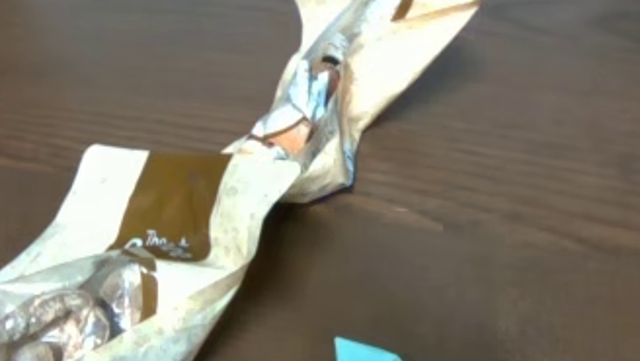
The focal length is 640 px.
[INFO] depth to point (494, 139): 37 centimetres
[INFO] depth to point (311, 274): 30 centimetres
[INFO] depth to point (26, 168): 38 centimetres
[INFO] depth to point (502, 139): 37 centimetres
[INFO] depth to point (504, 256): 30 centimetres
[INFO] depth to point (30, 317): 24 centimetres
